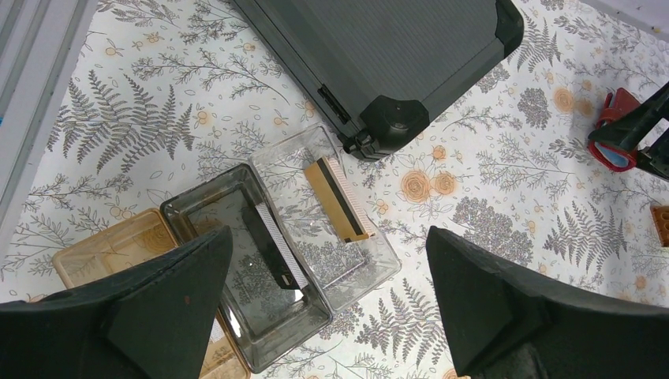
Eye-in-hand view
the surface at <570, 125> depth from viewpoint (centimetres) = 49.7
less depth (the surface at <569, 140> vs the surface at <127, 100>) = surface at <127, 100>
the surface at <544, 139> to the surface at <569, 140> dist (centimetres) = 4.7
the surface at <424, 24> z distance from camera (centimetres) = 31.6
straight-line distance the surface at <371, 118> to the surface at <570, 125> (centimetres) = 37.3
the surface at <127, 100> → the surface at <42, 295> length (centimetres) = 19.3
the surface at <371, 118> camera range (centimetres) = 30.1
